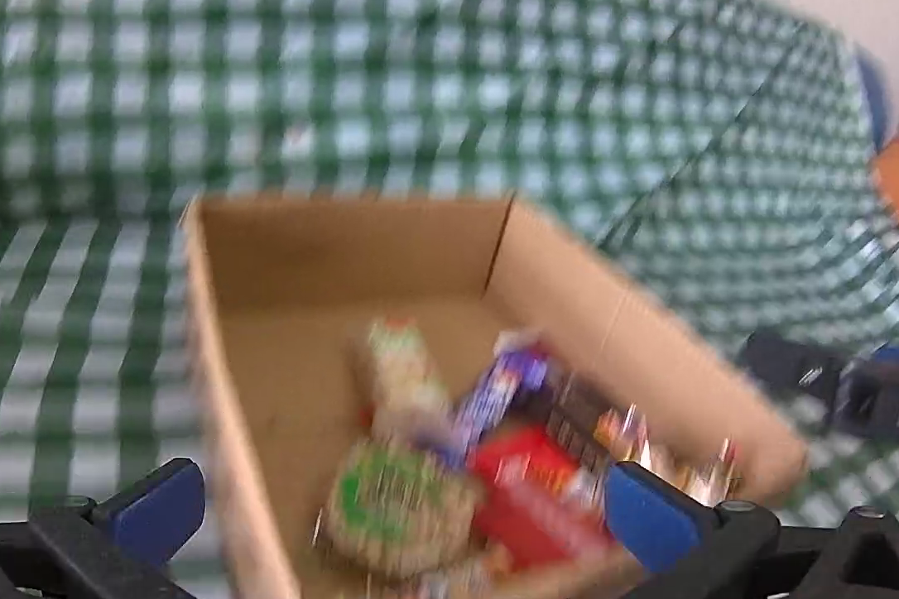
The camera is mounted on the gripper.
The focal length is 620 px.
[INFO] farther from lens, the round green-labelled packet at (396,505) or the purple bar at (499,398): purple bar
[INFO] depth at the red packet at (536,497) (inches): 13.6
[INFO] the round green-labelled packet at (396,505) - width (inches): 3.1
